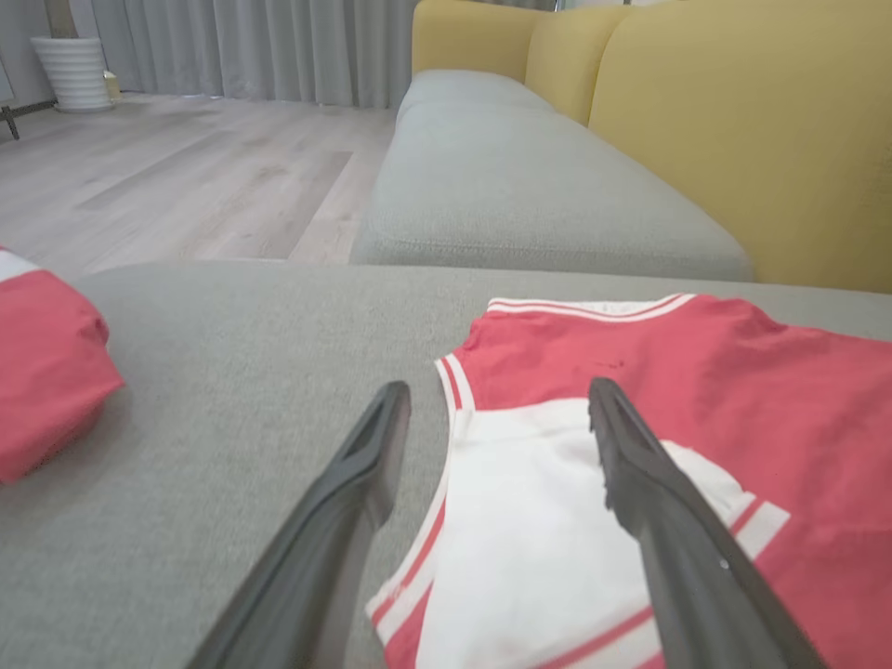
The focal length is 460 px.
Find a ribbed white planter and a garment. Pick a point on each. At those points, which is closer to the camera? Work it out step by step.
Ribbed white planter: at (72, 57), depth ≈ 233.2 cm
Garment: at (882, 458), depth ≈ 23.6 cm
Depths: 23.6 < 233.2
Closer to the camera: garment
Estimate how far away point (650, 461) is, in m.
0.08
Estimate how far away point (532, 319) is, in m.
0.30
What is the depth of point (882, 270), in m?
0.58
